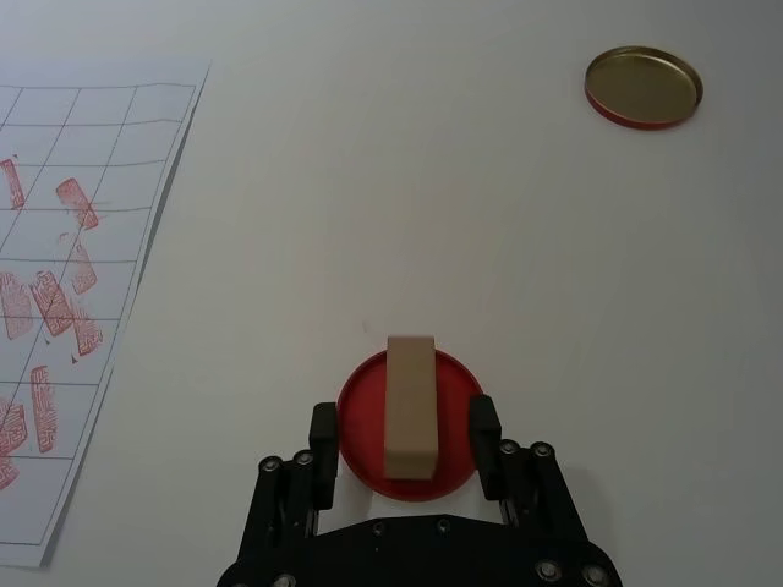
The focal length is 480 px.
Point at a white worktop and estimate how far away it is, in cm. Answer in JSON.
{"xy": [367, 207], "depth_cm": 24.8}
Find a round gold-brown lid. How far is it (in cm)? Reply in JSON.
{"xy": [644, 87], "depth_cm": 26.6}
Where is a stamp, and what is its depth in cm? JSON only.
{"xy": [410, 407], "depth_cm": 16.4}
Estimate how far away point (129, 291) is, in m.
0.24
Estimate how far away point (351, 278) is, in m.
0.23
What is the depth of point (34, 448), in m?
0.21
